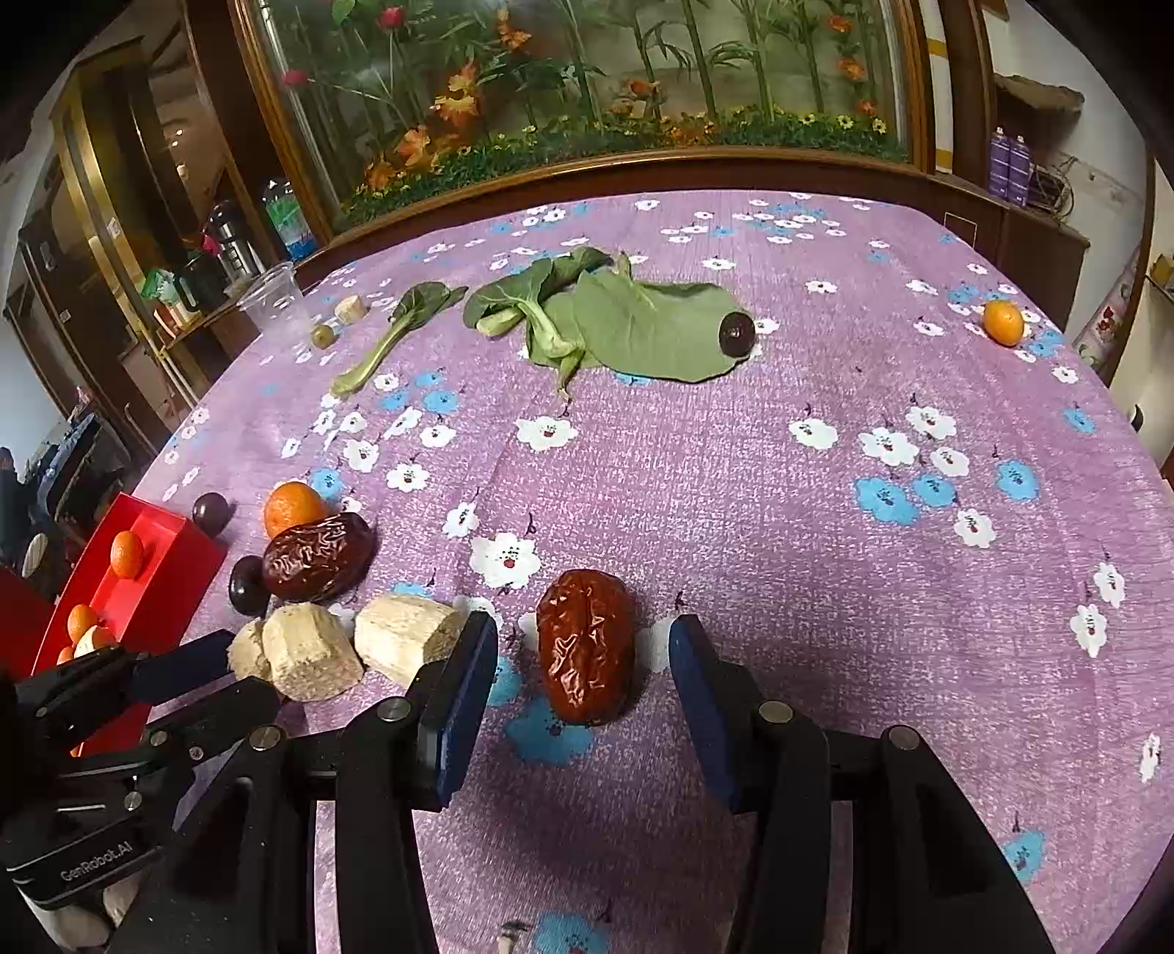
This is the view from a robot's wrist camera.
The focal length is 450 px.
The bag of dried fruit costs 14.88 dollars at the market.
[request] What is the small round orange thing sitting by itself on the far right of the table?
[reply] A small orange citrus fruit
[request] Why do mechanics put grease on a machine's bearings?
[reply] Grease reduces friction and wear so the moving parts turn smoothly.
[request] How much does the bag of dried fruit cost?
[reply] 14.88 dollars
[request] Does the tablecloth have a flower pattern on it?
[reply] Yes, it does
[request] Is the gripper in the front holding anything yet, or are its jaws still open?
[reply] Nothing yet; its jaws are open
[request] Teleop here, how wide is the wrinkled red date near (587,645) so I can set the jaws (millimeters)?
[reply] Approx. 26 millimetres.
